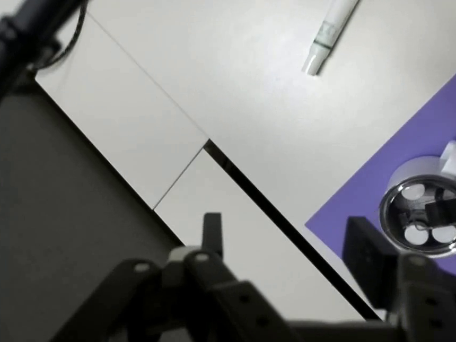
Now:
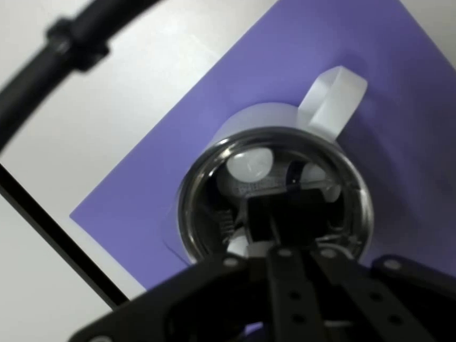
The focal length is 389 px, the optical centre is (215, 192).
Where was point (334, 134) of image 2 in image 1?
[455, 175]
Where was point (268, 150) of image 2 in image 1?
[422, 185]
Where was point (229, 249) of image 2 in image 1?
[405, 232]
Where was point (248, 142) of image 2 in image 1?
[411, 182]
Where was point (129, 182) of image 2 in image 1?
[339, 204]
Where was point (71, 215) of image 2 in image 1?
[305, 224]
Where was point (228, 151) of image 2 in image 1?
[401, 187]
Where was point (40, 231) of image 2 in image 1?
[286, 234]
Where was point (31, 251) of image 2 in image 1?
[281, 245]
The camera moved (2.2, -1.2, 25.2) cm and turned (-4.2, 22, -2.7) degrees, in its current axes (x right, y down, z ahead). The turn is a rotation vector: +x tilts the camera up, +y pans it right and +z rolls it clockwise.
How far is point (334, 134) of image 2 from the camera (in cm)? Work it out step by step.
Same point in image 1: (455, 175)
Lens distortion: small
With the camera's turn undone = (455, 175) rotated by (4.2, -22, 2.7) degrees = (283, 157)
Parallax in x = 283 - 334 = -51 px
Pixels from centre = 283 - 215 = 68 px
Depth = (focal length * move right - pixels from centre * move ahead) / parallax = (389 * 2.2 - 68 * 25.2) / (-51) = (855.8 - 1713.6) / (-51) = -857.8 / (-51) = 16.8 cm
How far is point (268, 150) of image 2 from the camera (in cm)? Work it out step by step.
Same point in image 1: (422, 185)
Lens distortion: small
With the camera's turn undone = (422, 185) rotated by (4.2, -22, 2.7) degrees = (257, 164)
Parallax in y = 164 - 150 = 14 px
Pixels from centre = 164 - 192 = -28 px
Depth = (focal length * move down - pixels from centre * move ahead) / parallax = (389 * (-1.2) - (-28) * 25.2) / 14 = (-466.8 - (-705.6)) / 14 = 238.8 / 14 = 17.1 cm
